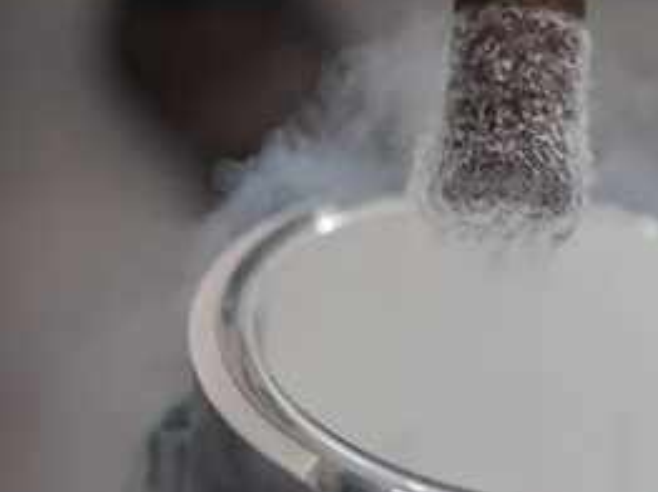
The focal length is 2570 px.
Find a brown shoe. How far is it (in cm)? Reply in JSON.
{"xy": [219, 61], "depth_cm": 134.3}
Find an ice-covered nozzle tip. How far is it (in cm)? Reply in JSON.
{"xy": [511, 116], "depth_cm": 73.2}
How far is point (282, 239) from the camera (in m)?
0.780
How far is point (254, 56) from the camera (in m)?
1.333
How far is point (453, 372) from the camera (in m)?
0.833
